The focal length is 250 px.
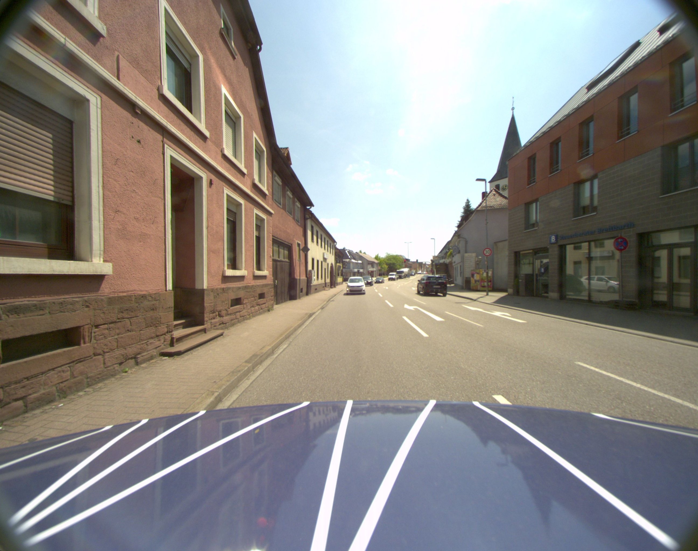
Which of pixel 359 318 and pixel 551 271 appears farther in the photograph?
pixel 551 271

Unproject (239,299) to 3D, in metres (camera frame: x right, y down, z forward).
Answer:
(-3.24, 0.61, 7.17)

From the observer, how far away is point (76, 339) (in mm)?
2953

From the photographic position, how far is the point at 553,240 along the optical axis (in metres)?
13.4

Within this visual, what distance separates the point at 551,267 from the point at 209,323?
16643 millimetres

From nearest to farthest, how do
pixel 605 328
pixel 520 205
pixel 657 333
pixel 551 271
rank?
1. pixel 657 333
2. pixel 605 328
3. pixel 551 271
4. pixel 520 205

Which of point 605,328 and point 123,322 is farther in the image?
point 605,328

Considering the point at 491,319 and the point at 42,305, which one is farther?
the point at 491,319

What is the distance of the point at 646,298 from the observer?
9.44 meters

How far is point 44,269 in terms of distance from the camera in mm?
2824

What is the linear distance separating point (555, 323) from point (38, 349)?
11.5 metres

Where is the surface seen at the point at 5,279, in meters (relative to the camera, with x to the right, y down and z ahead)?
(-3.25, 0.01, 2.31)

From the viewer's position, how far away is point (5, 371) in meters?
2.45

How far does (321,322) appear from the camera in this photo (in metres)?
9.14

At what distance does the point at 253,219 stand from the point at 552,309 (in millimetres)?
12820

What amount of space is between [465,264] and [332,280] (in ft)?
54.2

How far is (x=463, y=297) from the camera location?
17154 millimetres

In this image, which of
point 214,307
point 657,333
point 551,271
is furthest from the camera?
point 551,271

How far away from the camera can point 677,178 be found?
8.75 meters

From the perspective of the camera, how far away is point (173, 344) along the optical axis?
179 inches

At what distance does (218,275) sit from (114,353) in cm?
294

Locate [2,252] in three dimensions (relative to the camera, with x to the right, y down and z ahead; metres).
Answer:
(-3.53, -0.26, 2.49)

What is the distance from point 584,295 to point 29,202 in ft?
59.4
